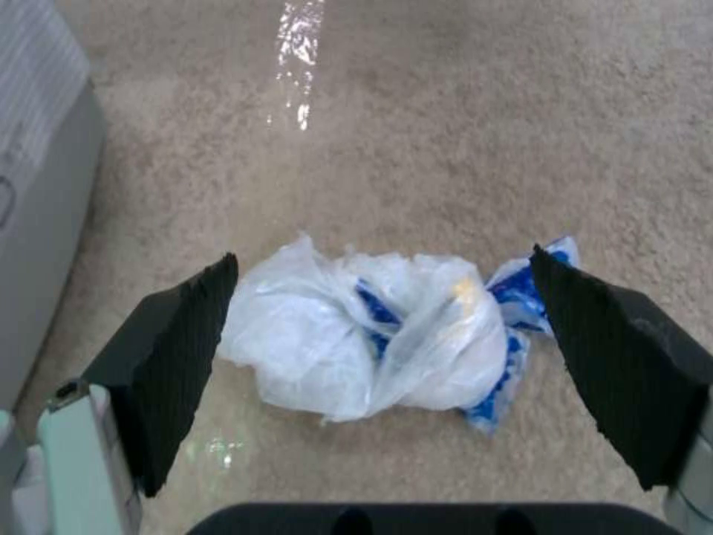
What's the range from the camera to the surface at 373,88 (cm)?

Depth: 30.5 cm.

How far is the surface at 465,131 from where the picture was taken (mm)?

Somewhere near 276 mm.

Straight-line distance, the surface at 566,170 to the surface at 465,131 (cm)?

That's roughly 7.3 cm.

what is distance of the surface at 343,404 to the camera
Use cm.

It's about 16.5 cm away.

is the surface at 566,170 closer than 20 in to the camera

Yes.

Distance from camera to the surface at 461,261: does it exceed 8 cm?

Yes.

